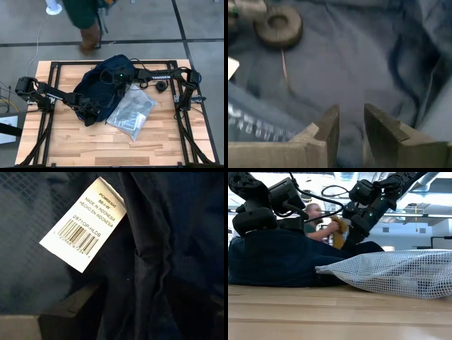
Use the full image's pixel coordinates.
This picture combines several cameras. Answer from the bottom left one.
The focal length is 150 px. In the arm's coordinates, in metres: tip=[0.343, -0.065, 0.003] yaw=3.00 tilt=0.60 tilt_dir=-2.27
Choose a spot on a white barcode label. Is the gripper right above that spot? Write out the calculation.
White barcode label: pixel (82, 223)
Spot straight below the gripper: (137, 283)
Offset right in the image ≈ -0.040 m
Offset up in the image ≈ 0.037 m
Image right, in the arm's axes = (cos(yaw), sin(yaw)) = (cos(3.00), sin(3.00)) = (-0.990, 0.141)
Image up, in the arm's axes = (-sin(yaw), cos(yaw)) = (-0.141, -0.990)
Move = offset right × image right + offset up × image up = -0.040 × (-0.990, 0.141) + 0.037 × (-0.141, -0.990) = (0.034, -0.042) m
Target = tip + move = (0.343, -0.065) + (0.034, -0.042) = (0.377, -0.107) m
Distance to move = √(0.034² + (-0.042)²) = 0.054 m
Lined up (within 0.02 m)? 0.054 ≥ 0.02, so no
